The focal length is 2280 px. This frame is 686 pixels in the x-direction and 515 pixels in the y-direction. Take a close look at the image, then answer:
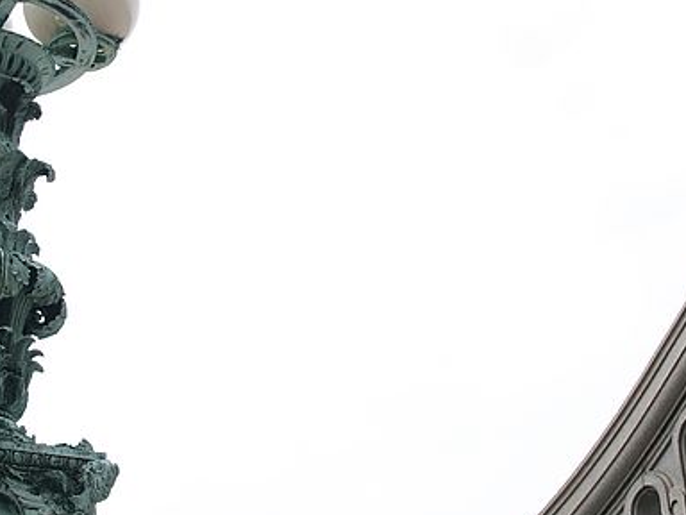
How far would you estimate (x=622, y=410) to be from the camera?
8.10 m

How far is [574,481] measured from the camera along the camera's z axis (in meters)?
8.26

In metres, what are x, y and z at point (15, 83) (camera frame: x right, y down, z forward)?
(-1.38, -0.74, 9.60)

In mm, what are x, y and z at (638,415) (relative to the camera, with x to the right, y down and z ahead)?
(1041, 557, 8031)

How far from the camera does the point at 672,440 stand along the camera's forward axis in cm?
796

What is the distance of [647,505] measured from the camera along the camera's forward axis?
808 cm

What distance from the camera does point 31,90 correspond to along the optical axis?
9.70 meters

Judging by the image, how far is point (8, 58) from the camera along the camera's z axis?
9.55 meters

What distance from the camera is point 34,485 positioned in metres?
8.72

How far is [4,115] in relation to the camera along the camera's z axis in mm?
9539

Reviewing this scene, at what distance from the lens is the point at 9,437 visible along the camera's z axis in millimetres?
8737
